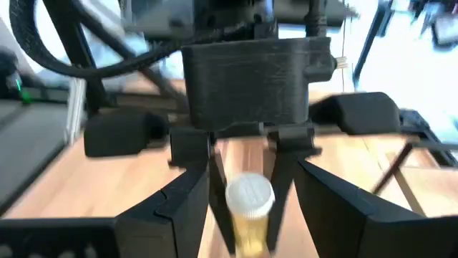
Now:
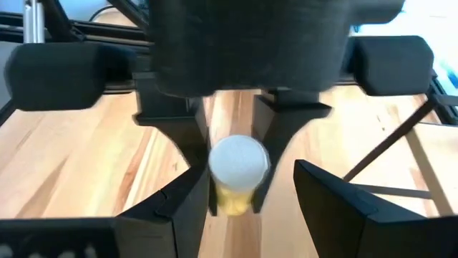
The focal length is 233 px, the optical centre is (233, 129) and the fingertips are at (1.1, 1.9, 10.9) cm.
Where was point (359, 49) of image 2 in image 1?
[336, 102]
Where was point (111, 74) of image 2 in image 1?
[153, 134]
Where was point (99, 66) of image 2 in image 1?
[147, 124]
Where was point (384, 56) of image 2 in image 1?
[355, 105]
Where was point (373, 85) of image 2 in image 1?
[349, 125]
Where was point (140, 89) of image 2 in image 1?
[173, 141]
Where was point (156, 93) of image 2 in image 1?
[185, 143]
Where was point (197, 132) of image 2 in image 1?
[216, 172]
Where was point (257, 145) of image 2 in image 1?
[263, 178]
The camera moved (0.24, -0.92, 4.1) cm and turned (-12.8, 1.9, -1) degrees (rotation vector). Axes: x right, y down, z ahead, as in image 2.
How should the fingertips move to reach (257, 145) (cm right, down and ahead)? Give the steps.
Match in image 1: (263, 178)
Lens distortion: small
With the camera's turn undone = (263, 178) rotated by (12.8, -1.9, 1) degrees = (254, 126)
Disparity in y = 126 - 145 = -19 px
Pixels from centre = 126 - 129 = -3 px
Depth = (focal length · move down - pixels from centre · move ahead) / disparity = (233 · (-0.92) - (-3) · 4.1) / (-19) = (-214.36 - (-12.3)) / (-19) = -202.06 / (-19) = 10.6 cm
Right of the camera = (x - centre x) · depth / focal length = (257 - 233) · 10.6 / 233 = 1.1 cm
Down from the camera = (y - centre y) · depth / focal length = (145 - 129) · 10.6 / 233 = 0.7 cm
Offset = (right, down, depth) - fingertips = (1.1, 0.7, 10.6) - (1.1, 1.9, 10.9) = (0.0, -1.2, -0.3) cm
Would the fingertips close on that exact spot? maybe
